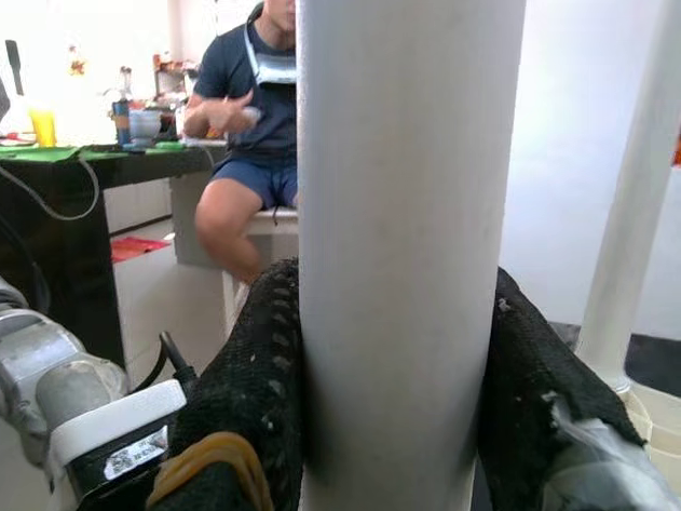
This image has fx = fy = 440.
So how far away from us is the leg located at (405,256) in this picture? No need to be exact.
6 cm
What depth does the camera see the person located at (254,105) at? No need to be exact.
103 cm
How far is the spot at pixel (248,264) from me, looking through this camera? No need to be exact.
103 cm
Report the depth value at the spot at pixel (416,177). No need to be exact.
6 cm
